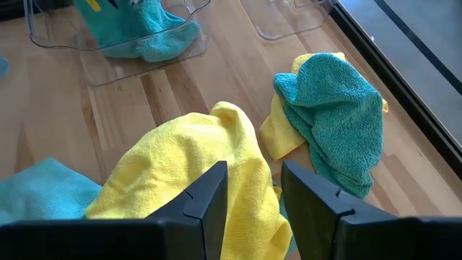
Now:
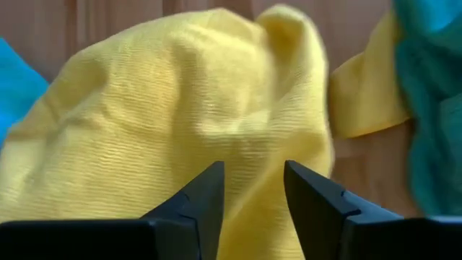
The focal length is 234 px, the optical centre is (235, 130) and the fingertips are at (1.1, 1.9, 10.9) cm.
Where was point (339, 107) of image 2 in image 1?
[268, 145]
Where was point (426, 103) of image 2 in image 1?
[307, 131]
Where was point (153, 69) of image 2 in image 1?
[171, 151]
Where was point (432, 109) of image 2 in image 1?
[309, 133]
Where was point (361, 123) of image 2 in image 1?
[281, 149]
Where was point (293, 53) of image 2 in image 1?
[235, 125]
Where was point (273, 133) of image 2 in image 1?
[238, 162]
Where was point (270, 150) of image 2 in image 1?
[239, 170]
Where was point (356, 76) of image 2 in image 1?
[270, 127]
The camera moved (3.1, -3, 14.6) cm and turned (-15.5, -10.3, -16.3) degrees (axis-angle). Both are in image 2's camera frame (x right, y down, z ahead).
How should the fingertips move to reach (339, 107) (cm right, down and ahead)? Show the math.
Same point in image 1: (268, 145)
Lens distortion: small
Without the rotation = (268, 145) rotated by (15.5, 10.3, 16.3) degrees = (316, 97)
Parallax in x = 316 − 339 = -23 px
Pixels from centre = 316 − 235 = 81 px
Depth = (focal length × move right − pixels from centre × move ahead) / parallax = (234 × 3.1 − 81 × 14.6) / (-23) = (725.4 − 1182.6) / (-23) = -457.2 / (-23) = 19.9 cm
Right of the camera = (x − centre x) × depth / focal length = (339 − 235) × 19.9 / 234 = 8.8 cm
Down from the camera = (y − centre y) × depth / focal length = (107 − 130) × 19.9 / 234 = -2.0 cm
From the fingertips = (right, down, depth) − fingertips = (8.8, -2.0, 19.9) − (1.1, 1.9, 10.9) = (7.7, -3.9, 9.0) cm
Between the fingers? no
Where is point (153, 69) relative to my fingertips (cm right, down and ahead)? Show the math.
Same point in image 1: (171, 151)
Lens distortion: small
Without the rotation = (171, 151) rotated by (15.5, 10.3, 16.3) degrees = (219, 75)
Parallax in x = 219 − 153 = 66 px
Pixels from centre = 219 − 235 = -16 px
Depth = (focal length × move right − pixels from centre × move ahead) / parallax = (234 × 3.1 − (-16) × 14.6) / 66 = (725.4 − (-233.6)) / 66 = 959 / 66 = 14.5 cm
Right of the camera = (x − centre x) × depth / focal length = (153 − 235) × 14.5 / 234 = -5.1 cm
Down from the camera = (y − centre y) × depth / focal length = (69 − 130) × 14.5 / 234 = -3.8 cm
From the fingertips = (right, down, depth) − fingertips = (-5.1, -3.8, 14.5) − (1.1, 1.9, 10.9) = (-6.2, -5.7, 3.6) cm
Between the fingers? no
